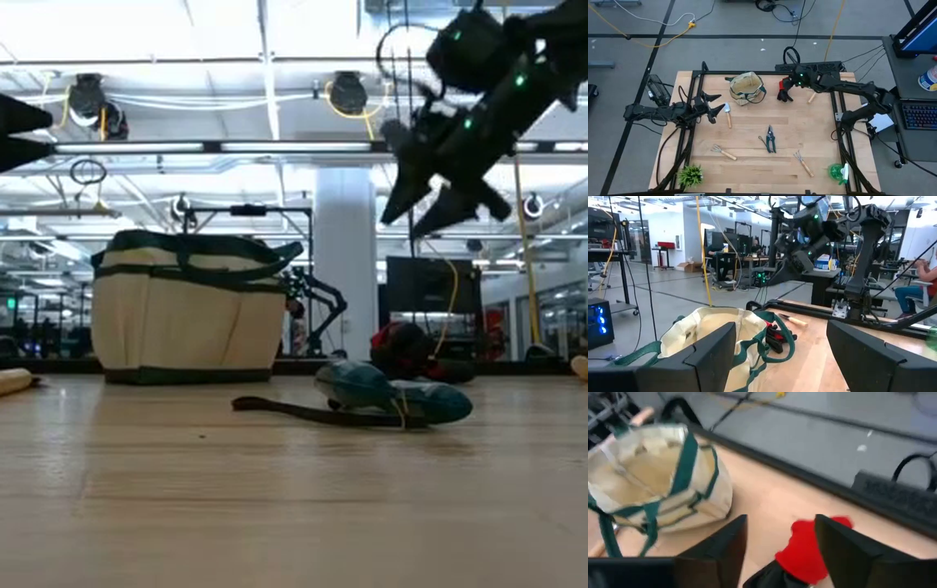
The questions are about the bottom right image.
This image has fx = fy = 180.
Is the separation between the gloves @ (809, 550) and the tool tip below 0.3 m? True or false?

true

